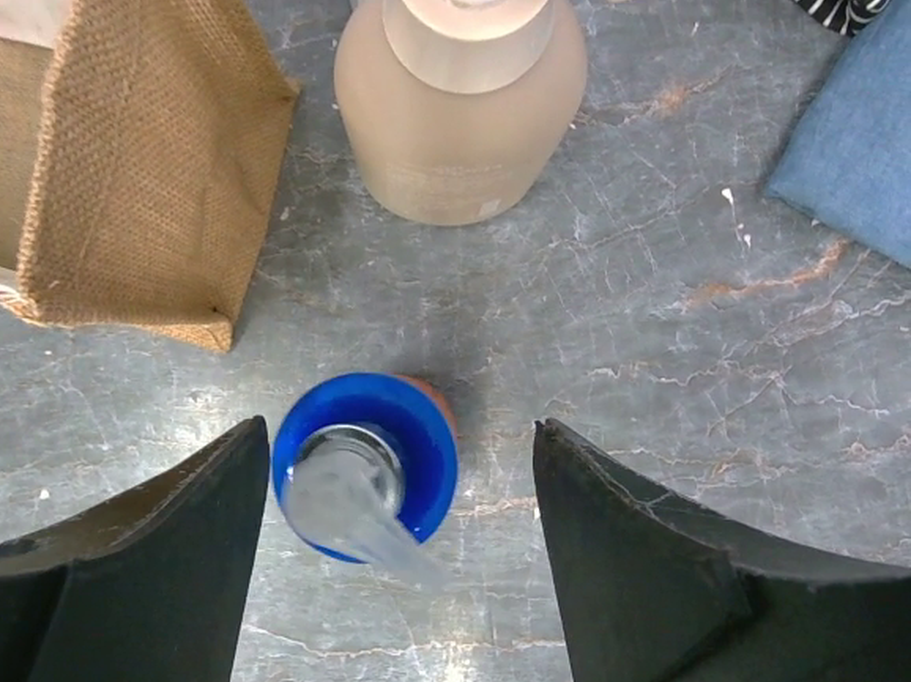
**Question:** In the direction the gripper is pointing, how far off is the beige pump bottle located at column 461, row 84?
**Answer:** Approx. 8.5 cm

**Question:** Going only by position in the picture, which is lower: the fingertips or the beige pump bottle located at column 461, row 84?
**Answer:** The fingertips

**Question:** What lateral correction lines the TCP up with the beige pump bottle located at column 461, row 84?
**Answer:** 1.7 cm right

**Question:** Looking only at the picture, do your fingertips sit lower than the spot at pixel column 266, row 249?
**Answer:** Yes

